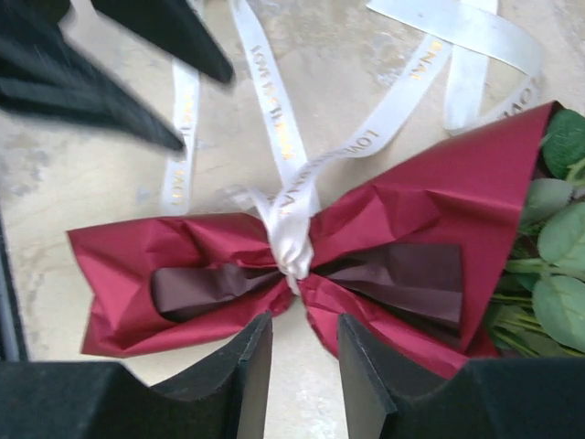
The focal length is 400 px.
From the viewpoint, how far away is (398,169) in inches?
8.56

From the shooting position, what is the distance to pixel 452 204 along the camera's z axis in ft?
0.641

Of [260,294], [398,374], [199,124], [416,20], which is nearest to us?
[398,374]

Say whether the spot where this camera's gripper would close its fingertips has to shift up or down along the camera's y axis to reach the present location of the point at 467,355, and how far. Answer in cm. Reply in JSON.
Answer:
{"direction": "down", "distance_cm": 3.3}

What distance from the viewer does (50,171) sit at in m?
0.433

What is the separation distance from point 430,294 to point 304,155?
15.2cm

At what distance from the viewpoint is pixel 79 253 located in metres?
0.303

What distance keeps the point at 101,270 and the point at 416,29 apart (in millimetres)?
296

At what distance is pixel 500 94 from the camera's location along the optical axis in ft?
0.862

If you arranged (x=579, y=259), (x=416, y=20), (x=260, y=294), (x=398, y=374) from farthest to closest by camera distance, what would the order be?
(x=416, y=20), (x=260, y=294), (x=579, y=259), (x=398, y=374)

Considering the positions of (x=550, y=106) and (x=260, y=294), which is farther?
(x=260, y=294)

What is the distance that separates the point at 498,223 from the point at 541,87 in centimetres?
13.1

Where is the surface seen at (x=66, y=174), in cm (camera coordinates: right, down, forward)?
(-23.5, -4.7, 42.1)

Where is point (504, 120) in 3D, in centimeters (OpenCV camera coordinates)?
(11.6, -5.4, 21.2)

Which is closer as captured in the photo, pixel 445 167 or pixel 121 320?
pixel 445 167

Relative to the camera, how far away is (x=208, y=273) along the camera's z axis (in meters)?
0.274

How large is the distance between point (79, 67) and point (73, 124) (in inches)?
1.80

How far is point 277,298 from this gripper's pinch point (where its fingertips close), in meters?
0.115

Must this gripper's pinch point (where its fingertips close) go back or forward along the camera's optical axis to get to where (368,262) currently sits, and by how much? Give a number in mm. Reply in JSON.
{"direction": "forward", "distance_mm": 86}

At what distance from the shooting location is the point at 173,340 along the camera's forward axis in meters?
0.273

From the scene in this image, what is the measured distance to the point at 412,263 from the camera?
0.215 m

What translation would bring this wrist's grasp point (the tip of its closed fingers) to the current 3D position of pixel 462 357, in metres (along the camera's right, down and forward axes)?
(0.082, 0.032, 0.049)

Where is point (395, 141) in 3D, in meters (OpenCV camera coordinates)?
(0.075, -0.057, 0.286)

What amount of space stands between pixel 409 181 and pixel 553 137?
79 millimetres

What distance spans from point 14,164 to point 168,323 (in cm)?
32.6

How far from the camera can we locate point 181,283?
0.270 meters

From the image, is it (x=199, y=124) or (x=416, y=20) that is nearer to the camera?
(x=416, y=20)
